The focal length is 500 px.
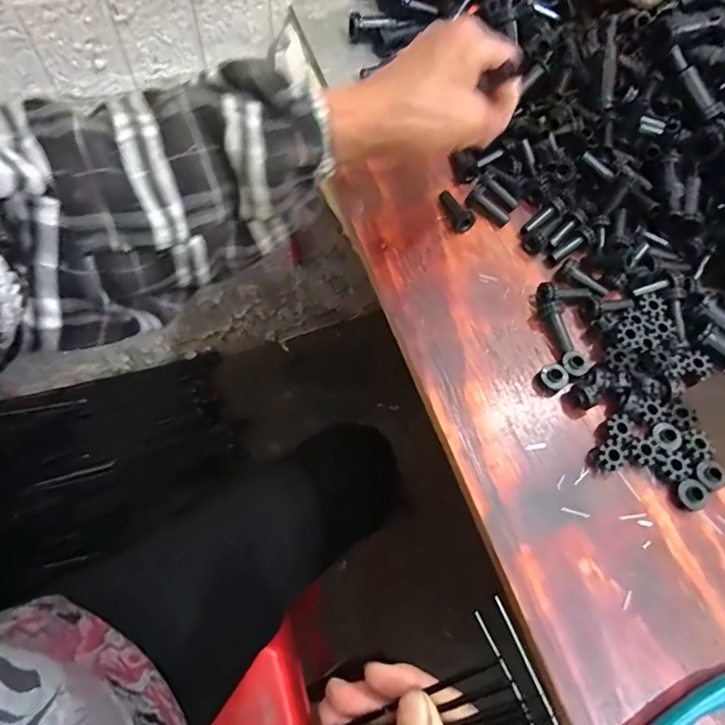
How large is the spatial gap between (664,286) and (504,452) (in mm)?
183

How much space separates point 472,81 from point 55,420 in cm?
103.1

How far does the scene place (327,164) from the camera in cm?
30.1

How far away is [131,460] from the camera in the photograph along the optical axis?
0.95 meters

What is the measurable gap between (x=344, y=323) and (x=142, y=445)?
20.49 inches

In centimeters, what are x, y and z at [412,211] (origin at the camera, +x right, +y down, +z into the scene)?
(4.0, -12.3, 40.4)

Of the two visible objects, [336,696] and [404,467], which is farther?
[404,467]

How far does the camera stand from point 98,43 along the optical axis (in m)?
0.50

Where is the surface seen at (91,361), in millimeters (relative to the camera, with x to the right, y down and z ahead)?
(-574, -2, 1050)

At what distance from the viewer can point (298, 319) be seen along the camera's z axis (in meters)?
1.14

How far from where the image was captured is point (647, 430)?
12.85 inches

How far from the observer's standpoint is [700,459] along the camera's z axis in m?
0.32

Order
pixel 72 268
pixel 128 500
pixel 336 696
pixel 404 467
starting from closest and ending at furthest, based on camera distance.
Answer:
pixel 72 268, pixel 336 696, pixel 128 500, pixel 404 467

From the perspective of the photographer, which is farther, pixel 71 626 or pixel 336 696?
pixel 71 626

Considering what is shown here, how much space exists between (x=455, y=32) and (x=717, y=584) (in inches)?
14.32

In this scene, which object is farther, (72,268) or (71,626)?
(71,626)

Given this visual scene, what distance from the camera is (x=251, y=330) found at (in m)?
1.11

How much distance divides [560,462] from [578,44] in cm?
36.4

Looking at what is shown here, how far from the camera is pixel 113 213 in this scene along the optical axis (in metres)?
0.25

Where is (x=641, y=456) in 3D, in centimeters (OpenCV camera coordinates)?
(17.9, 6.0, 31.7)

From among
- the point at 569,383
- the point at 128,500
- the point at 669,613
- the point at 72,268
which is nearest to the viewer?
the point at 72,268

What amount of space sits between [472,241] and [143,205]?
24.7 cm

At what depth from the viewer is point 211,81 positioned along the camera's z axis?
28.8 cm
